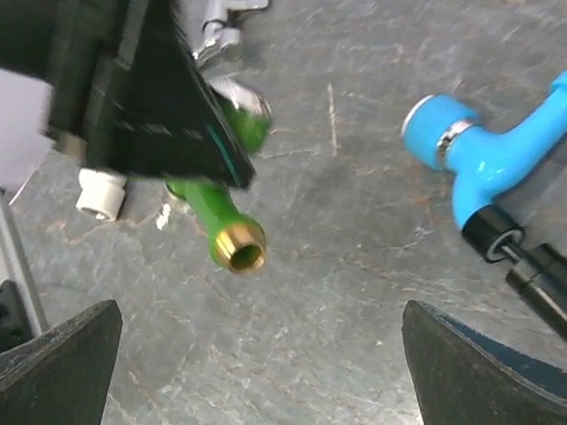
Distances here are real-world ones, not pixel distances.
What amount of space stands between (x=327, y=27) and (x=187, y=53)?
0.24m

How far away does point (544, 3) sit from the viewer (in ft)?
1.02

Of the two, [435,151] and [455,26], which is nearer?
[435,151]

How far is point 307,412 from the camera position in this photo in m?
0.28

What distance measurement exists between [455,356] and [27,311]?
19.57 inches

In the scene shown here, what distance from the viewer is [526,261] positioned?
8.68 inches

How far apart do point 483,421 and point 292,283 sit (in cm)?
23.4

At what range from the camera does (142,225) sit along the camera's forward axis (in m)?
0.45

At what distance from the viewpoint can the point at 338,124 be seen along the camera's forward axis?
0.36 metres

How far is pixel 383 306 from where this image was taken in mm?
284

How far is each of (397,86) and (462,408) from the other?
0.910ft

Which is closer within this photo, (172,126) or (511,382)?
(511,382)

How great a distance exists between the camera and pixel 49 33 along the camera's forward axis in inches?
7.44

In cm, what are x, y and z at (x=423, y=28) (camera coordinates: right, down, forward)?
(9.7, -12.7, 35.8)

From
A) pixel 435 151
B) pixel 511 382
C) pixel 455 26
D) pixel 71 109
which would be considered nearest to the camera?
pixel 511 382

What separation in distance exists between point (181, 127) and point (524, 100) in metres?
0.20

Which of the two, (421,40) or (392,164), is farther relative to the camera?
(421,40)

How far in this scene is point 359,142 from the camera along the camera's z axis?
347mm

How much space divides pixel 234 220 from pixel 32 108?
22.02 inches

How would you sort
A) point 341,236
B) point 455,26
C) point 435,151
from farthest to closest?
point 455,26, point 341,236, point 435,151

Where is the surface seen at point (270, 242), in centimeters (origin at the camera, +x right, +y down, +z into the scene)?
(-0.9, 2.1, 35.4)

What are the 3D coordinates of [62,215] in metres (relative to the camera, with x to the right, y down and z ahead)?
(-0.245, 0.003, 0.545)

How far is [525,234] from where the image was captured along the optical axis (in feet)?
0.84
